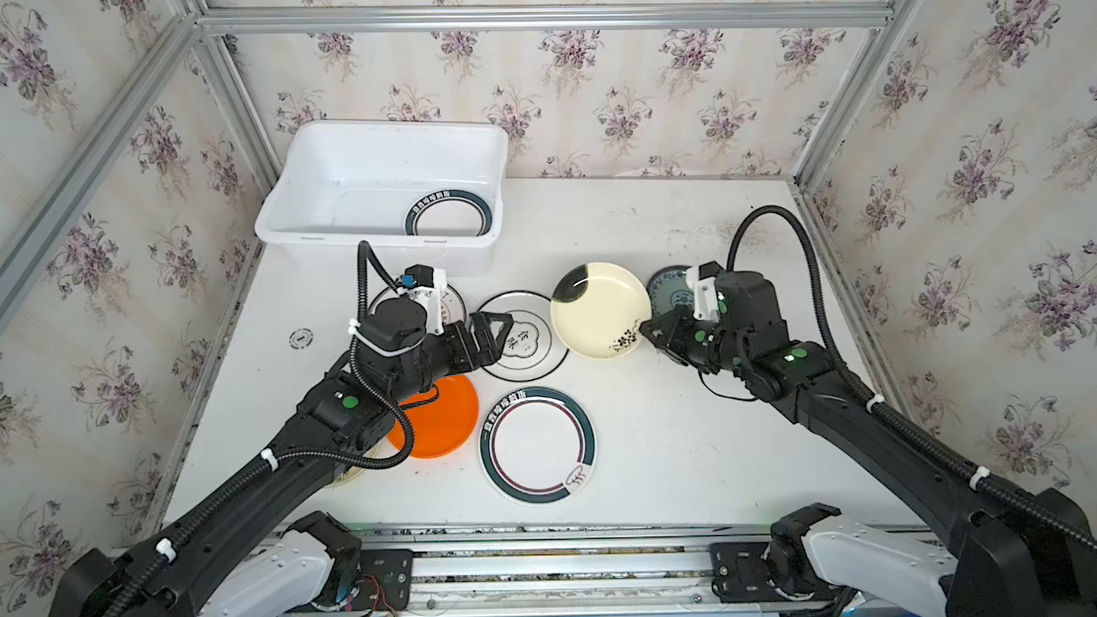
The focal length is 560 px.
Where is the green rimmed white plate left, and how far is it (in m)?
(538, 446), 0.855 m
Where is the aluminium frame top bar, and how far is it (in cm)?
(213, 21), 95.3 cm
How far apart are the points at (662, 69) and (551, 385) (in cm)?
65.2
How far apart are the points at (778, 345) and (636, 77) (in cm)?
66.2
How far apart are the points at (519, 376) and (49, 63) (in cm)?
76.4
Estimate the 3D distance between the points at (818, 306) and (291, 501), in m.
0.555
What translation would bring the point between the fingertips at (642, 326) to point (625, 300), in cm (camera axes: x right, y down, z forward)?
-2.2, -3.7, 1.7
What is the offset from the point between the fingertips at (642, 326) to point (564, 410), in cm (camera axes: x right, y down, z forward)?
-11.2, 14.2, 5.0
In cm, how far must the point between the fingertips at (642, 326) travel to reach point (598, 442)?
19.1
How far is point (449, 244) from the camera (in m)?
0.936
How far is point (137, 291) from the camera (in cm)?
82.7
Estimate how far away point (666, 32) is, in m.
1.058
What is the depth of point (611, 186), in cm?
126.1
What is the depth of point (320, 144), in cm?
114.5
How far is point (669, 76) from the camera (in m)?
1.126
